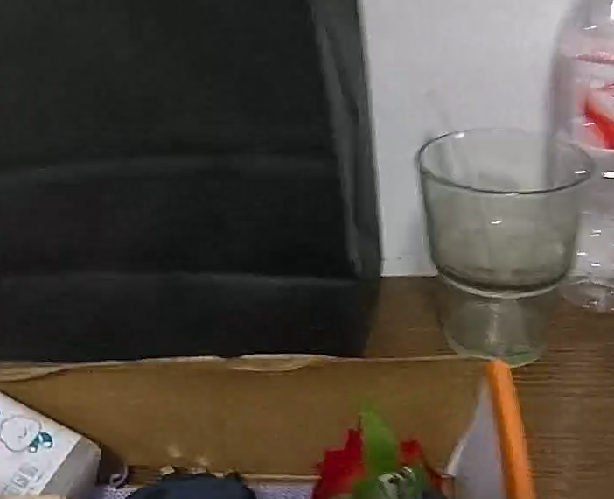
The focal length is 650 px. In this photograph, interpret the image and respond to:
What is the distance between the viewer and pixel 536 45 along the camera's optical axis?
0.34 meters

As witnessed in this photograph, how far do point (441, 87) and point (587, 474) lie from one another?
0.731 ft

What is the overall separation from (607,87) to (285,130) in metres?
0.17

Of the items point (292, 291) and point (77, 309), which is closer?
point (292, 291)

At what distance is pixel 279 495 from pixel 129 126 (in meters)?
0.18

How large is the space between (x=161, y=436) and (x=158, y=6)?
0.605 ft

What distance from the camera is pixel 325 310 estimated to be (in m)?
0.32

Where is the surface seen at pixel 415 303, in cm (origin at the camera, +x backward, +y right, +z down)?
(-39.2, 6.6, 3.2)

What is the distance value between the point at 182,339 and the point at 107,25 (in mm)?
169

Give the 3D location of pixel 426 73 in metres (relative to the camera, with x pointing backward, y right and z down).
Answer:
(-0.360, 0.067, -0.102)

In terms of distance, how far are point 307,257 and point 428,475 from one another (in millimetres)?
116

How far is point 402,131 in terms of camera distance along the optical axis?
37.7cm

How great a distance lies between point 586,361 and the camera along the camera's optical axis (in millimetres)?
325

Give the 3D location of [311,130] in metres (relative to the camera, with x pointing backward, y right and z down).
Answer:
(-0.273, 0.002, -0.050)

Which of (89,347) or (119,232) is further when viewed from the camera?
(89,347)

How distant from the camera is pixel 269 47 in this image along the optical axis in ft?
0.85

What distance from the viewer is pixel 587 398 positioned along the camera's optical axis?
0.30 meters

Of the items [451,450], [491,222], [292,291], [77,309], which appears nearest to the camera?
[451,450]

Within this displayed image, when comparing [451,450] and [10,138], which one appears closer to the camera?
[451,450]

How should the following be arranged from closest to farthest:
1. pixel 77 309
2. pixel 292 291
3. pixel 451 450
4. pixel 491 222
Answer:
1. pixel 451 450
2. pixel 491 222
3. pixel 292 291
4. pixel 77 309

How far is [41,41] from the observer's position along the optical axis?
0.28 meters

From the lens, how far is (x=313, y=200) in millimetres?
289

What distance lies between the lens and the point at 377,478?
8.52 inches
